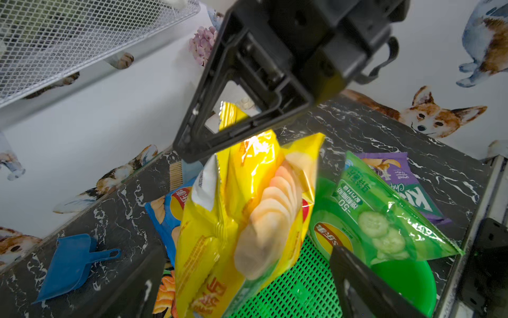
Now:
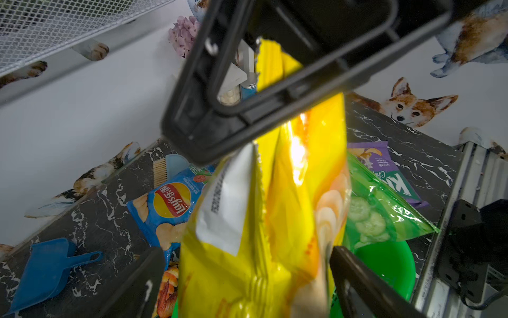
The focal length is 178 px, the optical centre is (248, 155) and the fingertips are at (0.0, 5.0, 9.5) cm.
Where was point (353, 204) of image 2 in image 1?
[370, 219]
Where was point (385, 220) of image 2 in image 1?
[404, 238]
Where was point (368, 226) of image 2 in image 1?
[386, 243]
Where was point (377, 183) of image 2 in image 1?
[396, 199]
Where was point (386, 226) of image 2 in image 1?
[406, 245]
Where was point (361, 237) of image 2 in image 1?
[377, 253]
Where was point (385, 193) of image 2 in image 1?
[405, 210]
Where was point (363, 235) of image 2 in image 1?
[380, 252]
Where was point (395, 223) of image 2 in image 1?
[415, 242]
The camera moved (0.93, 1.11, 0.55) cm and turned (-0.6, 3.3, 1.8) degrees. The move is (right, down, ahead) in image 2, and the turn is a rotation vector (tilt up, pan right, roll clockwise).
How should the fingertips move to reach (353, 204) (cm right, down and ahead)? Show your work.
Match in image 1: (370, 219)
Lens distortion: small
Without the rotation = (370, 219) rotated by (0.6, -3.3, -1.8) degrees = (357, 211)
Disparity in y = 211 - 204 = 7 px, too small to triangulate
Estimated depth ~ 27.5 cm
Right of the camera ~ 16.3 cm
Down from the camera ~ 7.1 cm
Offset = (right, down, depth) - fingertips = (16.3, 7.1, 27.5) - (0.0, 5.0, 9.5) = (16.3, 2.1, 18.0) cm
Is that point where the fingertips would close? no
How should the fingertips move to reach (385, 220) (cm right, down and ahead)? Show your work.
Match in image 1: (404, 238)
Lens distortion: small
Without the rotation = (404, 238) rotated by (0.6, -3.3, -1.8) degrees = (388, 227)
Disparity in y = 227 - 220 = 7 px, too small to triangulate
Estimated depth ~ 25.5 cm
Right of the camera ~ 19.7 cm
Down from the camera ~ 8.8 cm
Offset = (right, down, depth) - fingertips = (19.7, 8.8, 25.5) - (0.0, 5.0, 9.5) = (19.7, 3.8, 16.0) cm
Is that point where the fingertips would close? no
